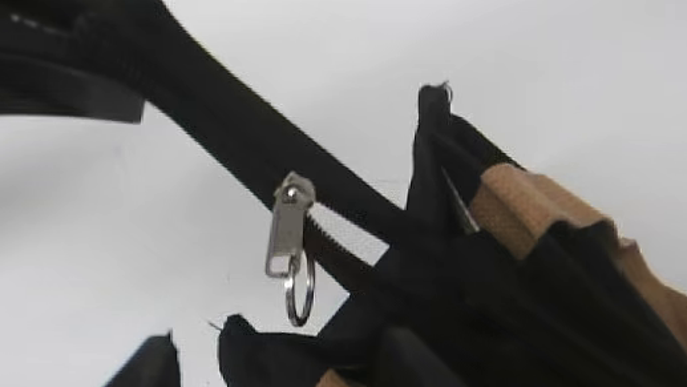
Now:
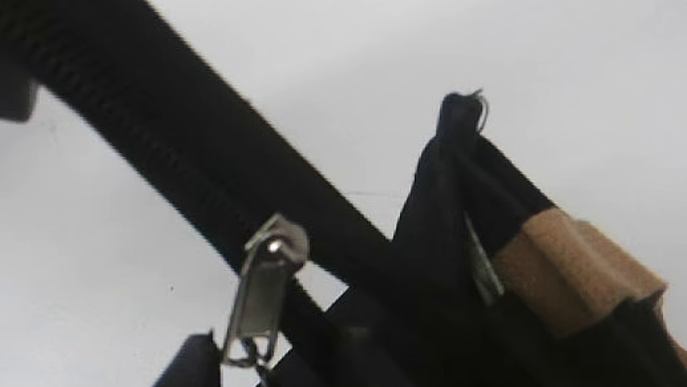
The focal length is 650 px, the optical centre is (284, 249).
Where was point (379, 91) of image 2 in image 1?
[399, 94]
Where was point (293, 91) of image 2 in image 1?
[324, 102]
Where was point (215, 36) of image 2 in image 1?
[255, 62]
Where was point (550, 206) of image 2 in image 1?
[503, 162]
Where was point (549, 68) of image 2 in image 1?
[548, 60]
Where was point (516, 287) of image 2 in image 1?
[486, 226]
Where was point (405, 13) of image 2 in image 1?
[418, 26]
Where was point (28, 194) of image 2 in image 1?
[110, 209]
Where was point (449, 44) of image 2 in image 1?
[458, 48]
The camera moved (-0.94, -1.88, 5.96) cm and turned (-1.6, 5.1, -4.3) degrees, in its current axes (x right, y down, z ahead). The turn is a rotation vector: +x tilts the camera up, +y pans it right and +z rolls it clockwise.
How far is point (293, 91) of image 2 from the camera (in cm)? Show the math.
In image 1: (324, 102)
Lens distortion: small
With the camera's turn undone = (324, 102) rotated by (1.6, -5.1, 4.3) degrees = (278, 84)
Disparity in x = 278 - 293 = -15 px
Pixels from centre = 278 - 284 = -6 px
Depth = (focal length * move right - pixels from centre * move ahead) / disparity = (650 * (-0.94) - (-6) * 5.96) / (-15) = (-611 - (-35.76)) / (-15) = -575.24 / (-15) = 38.3 cm
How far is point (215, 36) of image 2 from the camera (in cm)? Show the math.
In image 1: (255, 62)
Lens distortion: small
With the camera's turn undone = (255, 62) rotated by (1.6, -5.1, 4.3) degrees = (211, 37)
Disparity in x = 211 - 215 = -4 px, too small to triangulate
Depth ~ 39.8 cm
